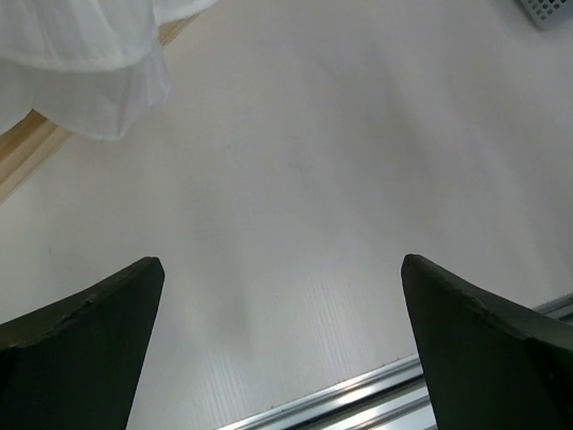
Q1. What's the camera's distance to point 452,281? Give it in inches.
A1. 4.6

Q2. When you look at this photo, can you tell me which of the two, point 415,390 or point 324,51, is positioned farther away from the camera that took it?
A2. point 324,51

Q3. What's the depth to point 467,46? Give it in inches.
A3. 22.3

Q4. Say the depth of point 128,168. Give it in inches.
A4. 16.2

